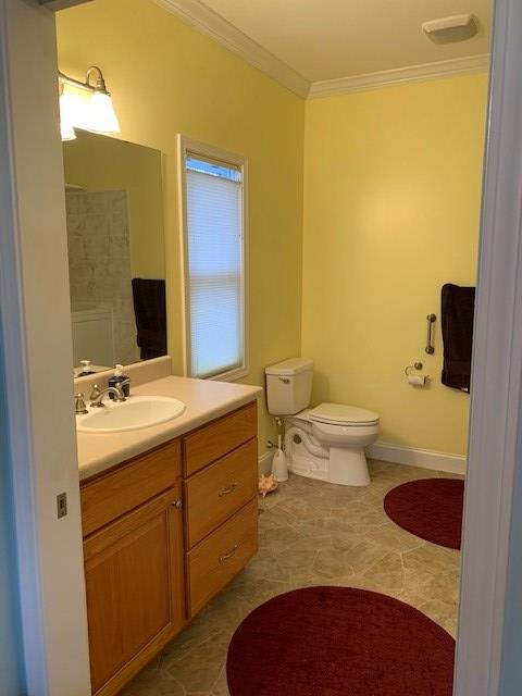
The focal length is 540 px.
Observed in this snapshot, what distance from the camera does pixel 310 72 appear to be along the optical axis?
3.47 metres

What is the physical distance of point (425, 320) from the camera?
3609 mm

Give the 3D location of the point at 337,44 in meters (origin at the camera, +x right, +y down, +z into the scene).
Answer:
(0.43, -1.71, 3.02)

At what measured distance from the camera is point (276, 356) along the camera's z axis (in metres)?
3.70

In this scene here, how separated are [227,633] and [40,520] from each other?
1183 mm

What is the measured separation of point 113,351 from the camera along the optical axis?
2.31 metres

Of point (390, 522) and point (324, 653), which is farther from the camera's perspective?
point (390, 522)

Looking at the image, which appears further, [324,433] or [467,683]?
[324,433]

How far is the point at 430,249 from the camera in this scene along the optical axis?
140 inches

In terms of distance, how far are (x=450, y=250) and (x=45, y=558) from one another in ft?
9.95

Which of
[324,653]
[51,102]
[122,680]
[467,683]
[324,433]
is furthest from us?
[324,433]

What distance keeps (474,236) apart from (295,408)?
1.58 meters

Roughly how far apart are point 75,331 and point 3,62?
1191 mm

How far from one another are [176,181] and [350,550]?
6.57 ft

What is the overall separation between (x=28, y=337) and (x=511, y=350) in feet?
3.14

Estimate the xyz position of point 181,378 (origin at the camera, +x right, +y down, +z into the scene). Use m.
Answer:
(-0.38, 0.15, 2.56)

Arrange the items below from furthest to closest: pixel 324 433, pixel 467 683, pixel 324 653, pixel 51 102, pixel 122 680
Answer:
pixel 324 433 → pixel 324 653 → pixel 122 680 → pixel 51 102 → pixel 467 683

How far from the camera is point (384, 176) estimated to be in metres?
3.62

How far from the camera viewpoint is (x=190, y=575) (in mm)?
1975

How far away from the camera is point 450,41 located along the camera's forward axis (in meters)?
2.95

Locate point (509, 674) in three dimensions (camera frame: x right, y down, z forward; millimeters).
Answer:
(358, 471, 774)

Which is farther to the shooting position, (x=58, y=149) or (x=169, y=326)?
(x=169, y=326)

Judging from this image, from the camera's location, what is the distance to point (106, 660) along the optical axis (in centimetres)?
160
